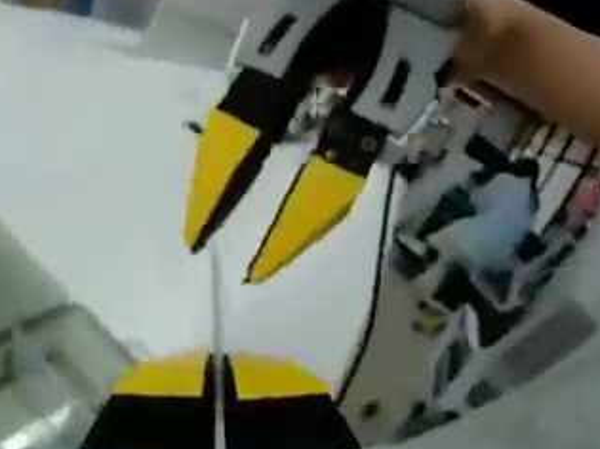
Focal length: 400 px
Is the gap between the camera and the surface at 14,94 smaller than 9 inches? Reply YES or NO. NO
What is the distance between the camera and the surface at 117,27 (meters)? 1.245 meters
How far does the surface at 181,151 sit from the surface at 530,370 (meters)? 1.162 meters
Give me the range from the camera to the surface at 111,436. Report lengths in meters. 0.066 meters
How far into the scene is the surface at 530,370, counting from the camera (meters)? 1.044 meters
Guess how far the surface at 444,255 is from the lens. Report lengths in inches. 105.2 inches
